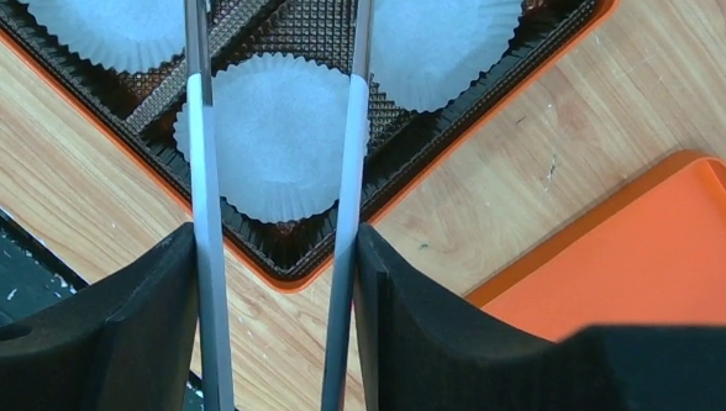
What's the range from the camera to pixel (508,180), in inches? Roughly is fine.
12 inches.

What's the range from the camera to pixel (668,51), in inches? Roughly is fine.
12 inches.

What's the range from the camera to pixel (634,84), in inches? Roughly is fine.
12 inches.

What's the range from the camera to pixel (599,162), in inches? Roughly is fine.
12 inches.

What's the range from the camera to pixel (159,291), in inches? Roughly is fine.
4 inches.

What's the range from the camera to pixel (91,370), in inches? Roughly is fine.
3 inches.

